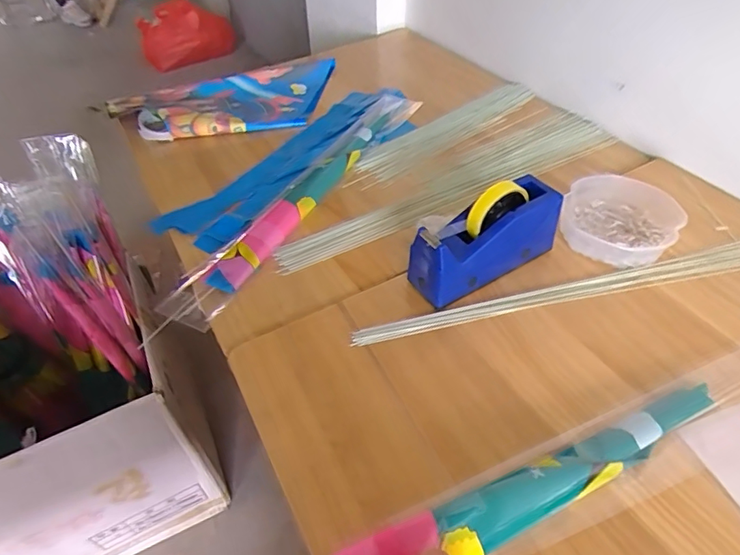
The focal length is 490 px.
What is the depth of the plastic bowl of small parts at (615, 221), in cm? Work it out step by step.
Endpoints: (559, 220), (687, 220)
Physical size: about 18.0 cm
Apparent size = 687 - 559 = 128 px
Distance = focal length * physical size / apparent size = 490 * 18.0 / 128 = 68.9 cm
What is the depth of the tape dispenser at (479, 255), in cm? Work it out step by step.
Endpoints: (408, 280), (563, 196)
Physical size: about 22.6 cm
Apparent size = sqrt((563 - 408)^2 + (280 - 196)^2) = 176 px
Distance = focal length * physical size / apparent size = 490 * 22.6 / 176 = 62.9 cm
